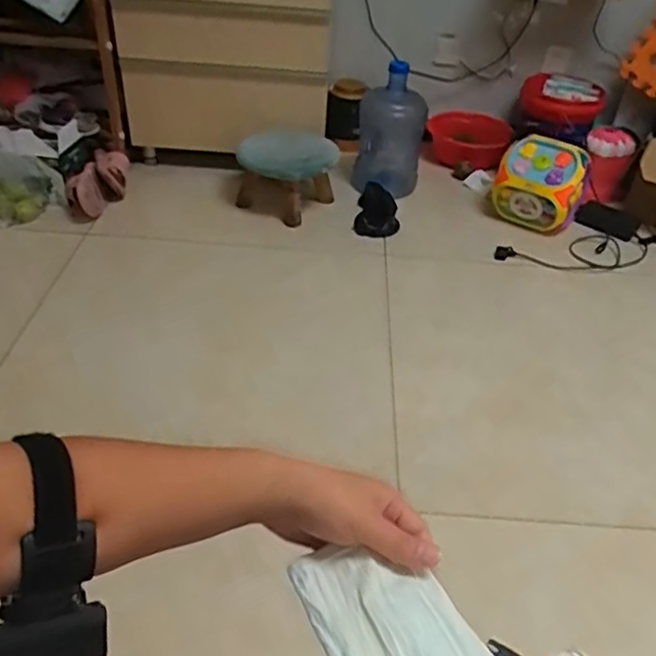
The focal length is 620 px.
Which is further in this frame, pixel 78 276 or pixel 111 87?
pixel 111 87

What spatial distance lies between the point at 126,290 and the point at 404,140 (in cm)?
93.5

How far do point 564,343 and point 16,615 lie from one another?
1.299 metres

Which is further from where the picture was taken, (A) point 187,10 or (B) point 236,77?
(B) point 236,77

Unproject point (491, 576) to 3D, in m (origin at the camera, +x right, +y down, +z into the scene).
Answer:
(0.267, 0.405, 1.020)

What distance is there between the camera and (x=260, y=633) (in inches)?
36.50

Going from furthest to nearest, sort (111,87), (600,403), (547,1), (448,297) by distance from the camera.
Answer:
(547,1), (111,87), (448,297), (600,403)

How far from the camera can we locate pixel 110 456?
349mm

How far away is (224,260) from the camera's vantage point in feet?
5.001

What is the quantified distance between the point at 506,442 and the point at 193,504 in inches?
36.17

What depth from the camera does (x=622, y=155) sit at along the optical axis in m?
1.868

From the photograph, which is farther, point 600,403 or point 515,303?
point 515,303

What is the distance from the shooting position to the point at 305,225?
1.711m

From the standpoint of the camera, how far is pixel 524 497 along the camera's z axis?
108.9cm

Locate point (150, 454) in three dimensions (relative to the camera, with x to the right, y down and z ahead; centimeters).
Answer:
(-10.4, 7.4, 36.5)

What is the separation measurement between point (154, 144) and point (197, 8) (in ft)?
1.595

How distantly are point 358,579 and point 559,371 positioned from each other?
42.14 inches

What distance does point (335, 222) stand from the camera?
1.718 metres

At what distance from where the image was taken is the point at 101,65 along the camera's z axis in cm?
165.3

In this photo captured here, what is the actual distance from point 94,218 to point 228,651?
1204mm

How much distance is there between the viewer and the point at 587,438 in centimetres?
121.0

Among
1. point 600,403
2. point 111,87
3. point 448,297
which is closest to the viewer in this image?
point 600,403

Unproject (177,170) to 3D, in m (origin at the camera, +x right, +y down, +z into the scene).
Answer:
(-0.438, -0.456, 1.812)
